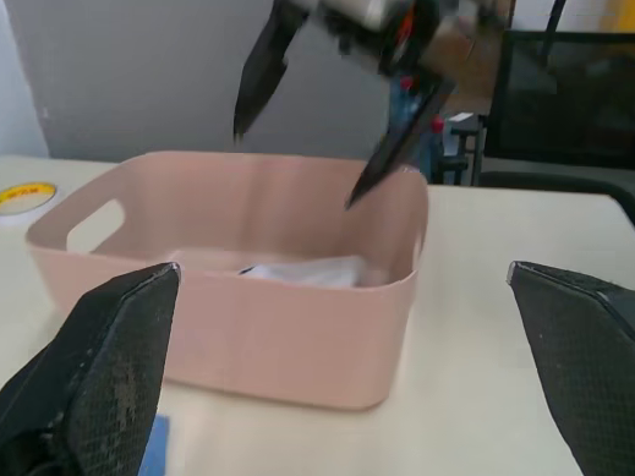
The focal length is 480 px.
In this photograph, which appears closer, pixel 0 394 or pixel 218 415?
pixel 0 394

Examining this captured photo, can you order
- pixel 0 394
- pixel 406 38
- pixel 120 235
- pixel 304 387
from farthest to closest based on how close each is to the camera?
1. pixel 120 235
2. pixel 304 387
3. pixel 406 38
4. pixel 0 394

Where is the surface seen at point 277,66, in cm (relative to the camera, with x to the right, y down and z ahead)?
(-2.1, -8.8, 24.5)

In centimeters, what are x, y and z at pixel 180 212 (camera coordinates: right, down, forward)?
(-11.7, -2.2, 40.6)

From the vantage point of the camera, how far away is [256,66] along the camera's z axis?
0.25 metres

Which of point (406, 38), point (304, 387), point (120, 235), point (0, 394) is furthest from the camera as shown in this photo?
point (120, 235)

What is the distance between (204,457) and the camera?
25.9cm

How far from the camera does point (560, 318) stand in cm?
8.4

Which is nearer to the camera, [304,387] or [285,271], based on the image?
[304,387]

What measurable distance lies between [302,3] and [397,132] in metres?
0.08

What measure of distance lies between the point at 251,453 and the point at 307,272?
0.517 ft

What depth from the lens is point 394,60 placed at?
218 mm

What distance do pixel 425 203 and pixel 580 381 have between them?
222 millimetres

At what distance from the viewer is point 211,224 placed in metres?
0.41

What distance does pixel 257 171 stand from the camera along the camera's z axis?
0.38 m

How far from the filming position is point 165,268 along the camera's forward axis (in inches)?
3.61

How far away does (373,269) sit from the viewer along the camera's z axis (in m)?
0.38

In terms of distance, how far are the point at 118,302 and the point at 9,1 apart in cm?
81.9

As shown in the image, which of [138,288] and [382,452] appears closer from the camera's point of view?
[138,288]

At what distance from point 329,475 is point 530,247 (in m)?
0.28

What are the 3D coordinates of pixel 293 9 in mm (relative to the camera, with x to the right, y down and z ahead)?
(-11, -104, 217)

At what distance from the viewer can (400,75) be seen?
0.22 m

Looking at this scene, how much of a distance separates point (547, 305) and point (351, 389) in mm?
182
